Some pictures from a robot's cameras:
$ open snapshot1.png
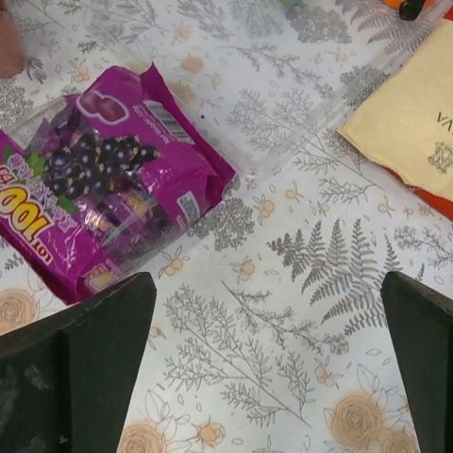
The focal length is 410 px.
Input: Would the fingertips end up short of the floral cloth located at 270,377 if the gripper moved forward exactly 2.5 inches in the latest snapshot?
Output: no
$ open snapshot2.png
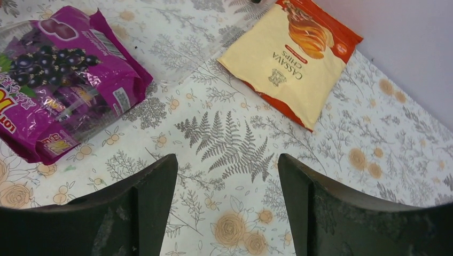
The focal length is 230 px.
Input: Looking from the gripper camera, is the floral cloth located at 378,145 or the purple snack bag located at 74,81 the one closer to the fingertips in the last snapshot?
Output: the purple snack bag
